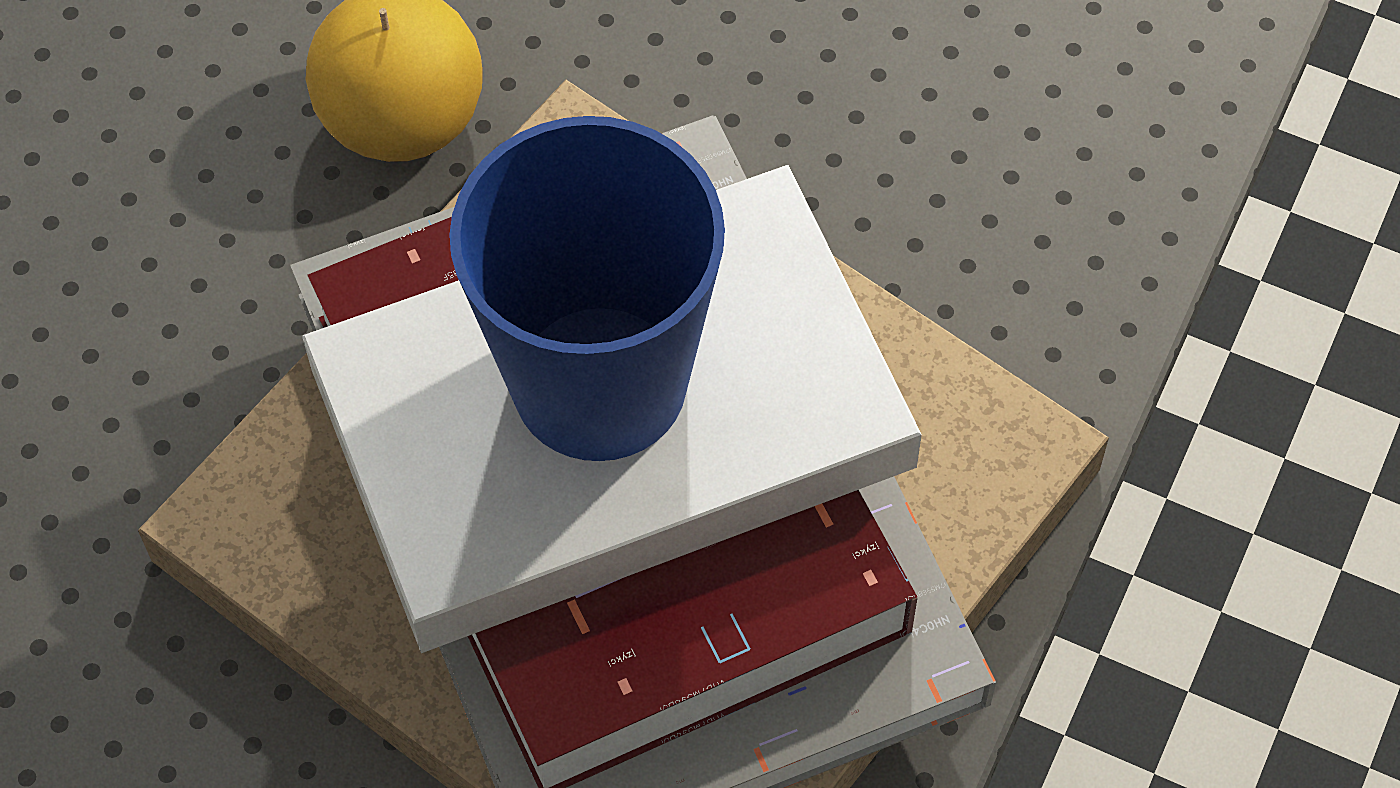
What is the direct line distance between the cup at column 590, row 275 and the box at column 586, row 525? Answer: 7.7 centimeters
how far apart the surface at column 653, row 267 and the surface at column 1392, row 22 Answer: 118.0 centimeters
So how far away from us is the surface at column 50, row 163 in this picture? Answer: 101.7 centimeters
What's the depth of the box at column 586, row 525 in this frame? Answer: 83.5 centimeters
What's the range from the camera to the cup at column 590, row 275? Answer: 85.0 centimeters
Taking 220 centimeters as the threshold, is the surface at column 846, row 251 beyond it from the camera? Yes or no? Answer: no
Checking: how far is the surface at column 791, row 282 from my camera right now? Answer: 87.3 centimeters
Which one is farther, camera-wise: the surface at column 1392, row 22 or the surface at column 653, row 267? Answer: the surface at column 1392, row 22
